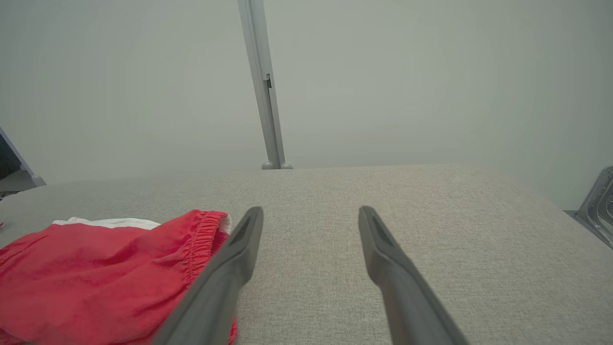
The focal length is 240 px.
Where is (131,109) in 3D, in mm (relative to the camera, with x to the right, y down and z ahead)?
(-540, -254, 718)

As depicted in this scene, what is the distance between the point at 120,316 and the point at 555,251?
417 millimetres

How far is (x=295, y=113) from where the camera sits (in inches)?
26.34

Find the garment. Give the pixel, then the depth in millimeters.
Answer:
(96, 273), 220 millimeters

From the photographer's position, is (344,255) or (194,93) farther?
(194,93)

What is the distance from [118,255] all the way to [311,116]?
0.556 metres

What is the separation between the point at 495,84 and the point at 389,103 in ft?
0.856

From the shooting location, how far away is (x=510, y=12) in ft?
1.606

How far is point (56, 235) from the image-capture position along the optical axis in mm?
284

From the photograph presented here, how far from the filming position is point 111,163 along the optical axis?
2.730 feet

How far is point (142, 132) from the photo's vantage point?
0.756m

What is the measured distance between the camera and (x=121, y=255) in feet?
0.759

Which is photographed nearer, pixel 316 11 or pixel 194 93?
pixel 316 11

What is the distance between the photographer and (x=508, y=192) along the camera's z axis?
341mm

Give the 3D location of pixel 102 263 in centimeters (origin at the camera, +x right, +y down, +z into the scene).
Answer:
(-21.0, 7.4, 23.7)

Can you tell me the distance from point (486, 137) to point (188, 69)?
0.846 meters

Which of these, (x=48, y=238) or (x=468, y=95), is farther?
(x=468, y=95)

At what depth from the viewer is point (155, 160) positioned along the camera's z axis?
0.811 m
